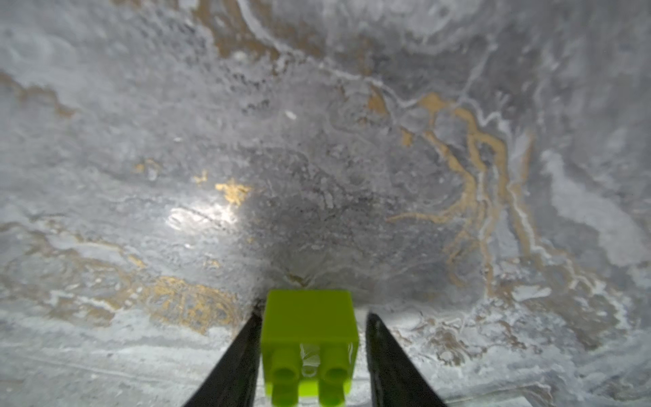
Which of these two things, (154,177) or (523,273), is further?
(523,273)

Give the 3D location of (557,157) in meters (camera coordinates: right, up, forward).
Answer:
(0.069, 0.011, 0.064)

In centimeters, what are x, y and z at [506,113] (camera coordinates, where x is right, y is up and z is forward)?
(4.9, 2.1, 5.8)

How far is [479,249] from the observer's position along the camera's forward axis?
7.8 cm

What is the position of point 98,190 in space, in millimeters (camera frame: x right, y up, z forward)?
(-60, 2, 62)

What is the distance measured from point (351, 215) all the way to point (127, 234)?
6.8 centimetres

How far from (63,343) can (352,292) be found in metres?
0.115

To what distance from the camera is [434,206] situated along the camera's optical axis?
7.0cm

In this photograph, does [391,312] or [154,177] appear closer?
[154,177]

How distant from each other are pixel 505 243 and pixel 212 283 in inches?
3.98

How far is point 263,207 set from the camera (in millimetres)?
67

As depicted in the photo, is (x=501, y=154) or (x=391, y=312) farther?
(x=391, y=312)

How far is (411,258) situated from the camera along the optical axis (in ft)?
0.256

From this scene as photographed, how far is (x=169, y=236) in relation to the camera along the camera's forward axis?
70mm

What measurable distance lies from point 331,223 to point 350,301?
0.029 meters

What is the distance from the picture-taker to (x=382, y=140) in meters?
0.060

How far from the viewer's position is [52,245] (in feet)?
0.228

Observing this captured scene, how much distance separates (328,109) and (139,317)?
0.097 metres

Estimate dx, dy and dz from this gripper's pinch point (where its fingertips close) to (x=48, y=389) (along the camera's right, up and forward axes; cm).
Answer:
(-12.1, -3.0, 0.7)

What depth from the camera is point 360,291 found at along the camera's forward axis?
3.30 inches

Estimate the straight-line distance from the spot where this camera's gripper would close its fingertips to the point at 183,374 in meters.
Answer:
0.064

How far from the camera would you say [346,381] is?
7.3 cm

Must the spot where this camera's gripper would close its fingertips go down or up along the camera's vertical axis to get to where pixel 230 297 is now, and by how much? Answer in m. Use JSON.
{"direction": "up", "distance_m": 0.018}

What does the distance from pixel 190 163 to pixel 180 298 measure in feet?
0.162

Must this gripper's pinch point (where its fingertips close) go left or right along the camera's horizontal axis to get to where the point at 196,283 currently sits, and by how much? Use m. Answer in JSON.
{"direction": "left", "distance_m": 0.042}

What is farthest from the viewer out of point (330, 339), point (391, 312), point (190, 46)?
point (391, 312)

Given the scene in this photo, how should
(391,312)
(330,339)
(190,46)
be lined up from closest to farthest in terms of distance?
(190,46) < (330,339) < (391,312)
